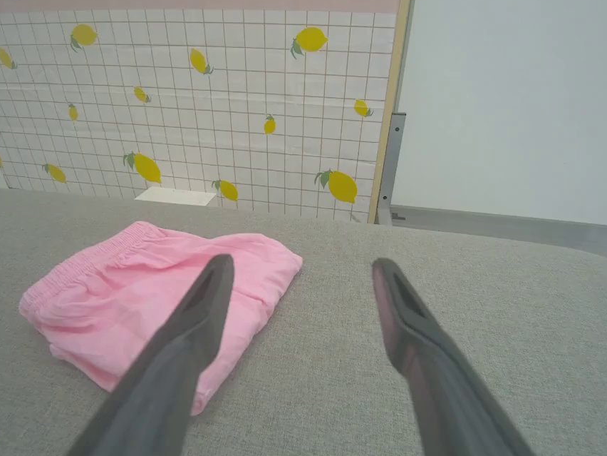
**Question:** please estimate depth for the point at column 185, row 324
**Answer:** 8.0 cm.

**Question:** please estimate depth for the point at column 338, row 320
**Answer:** 31.4 cm.

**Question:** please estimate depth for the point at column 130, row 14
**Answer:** 84.0 cm.

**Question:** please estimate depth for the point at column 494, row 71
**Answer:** 93.8 cm.

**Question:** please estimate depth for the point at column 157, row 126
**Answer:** 97.6 cm.

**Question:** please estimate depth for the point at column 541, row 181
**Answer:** 105.5 cm.

